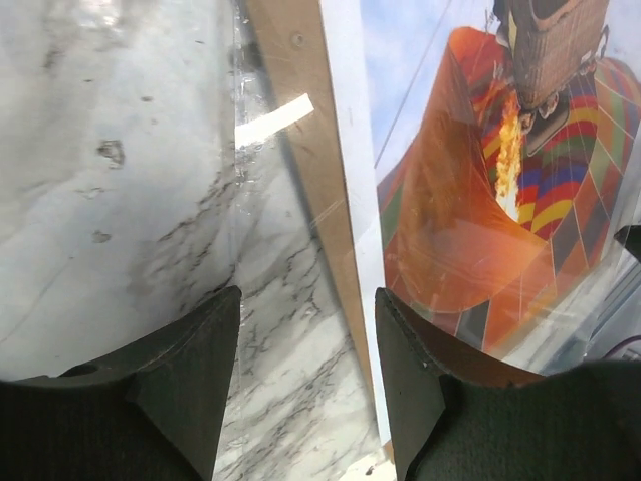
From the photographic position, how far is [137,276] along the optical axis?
12.7cm

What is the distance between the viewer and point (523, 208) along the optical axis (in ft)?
0.82

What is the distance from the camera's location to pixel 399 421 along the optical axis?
0.332 ft

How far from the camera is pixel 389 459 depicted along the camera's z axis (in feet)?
0.96

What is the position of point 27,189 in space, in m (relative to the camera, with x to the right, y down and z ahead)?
(-0.075, -0.013, 0.101)

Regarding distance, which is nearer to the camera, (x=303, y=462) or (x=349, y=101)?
(x=349, y=101)

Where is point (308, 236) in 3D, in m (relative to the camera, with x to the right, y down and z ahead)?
(-0.005, -0.002, 0.162)

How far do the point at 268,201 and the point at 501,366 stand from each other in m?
0.10

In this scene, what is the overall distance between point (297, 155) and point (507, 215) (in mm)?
159

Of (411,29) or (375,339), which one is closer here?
(411,29)

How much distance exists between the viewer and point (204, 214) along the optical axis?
0.432ft

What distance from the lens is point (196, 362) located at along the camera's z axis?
0.10 metres

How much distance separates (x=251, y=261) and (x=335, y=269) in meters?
0.04

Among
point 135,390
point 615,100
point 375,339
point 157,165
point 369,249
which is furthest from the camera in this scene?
point 615,100

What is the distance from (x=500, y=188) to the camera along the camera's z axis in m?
0.23

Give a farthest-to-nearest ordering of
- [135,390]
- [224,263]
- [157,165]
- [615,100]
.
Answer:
[615,100], [224,263], [157,165], [135,390]

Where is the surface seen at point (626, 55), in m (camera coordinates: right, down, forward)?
(0.196, -0.119, 0.250)

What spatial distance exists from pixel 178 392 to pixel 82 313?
0.182 feet

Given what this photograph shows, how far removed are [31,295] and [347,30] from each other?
0.13 meters

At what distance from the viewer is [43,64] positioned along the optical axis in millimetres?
93

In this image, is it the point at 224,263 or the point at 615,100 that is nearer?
the point at 224,263

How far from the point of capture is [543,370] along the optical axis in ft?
1.43

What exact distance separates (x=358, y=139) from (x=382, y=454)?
0.24 meters
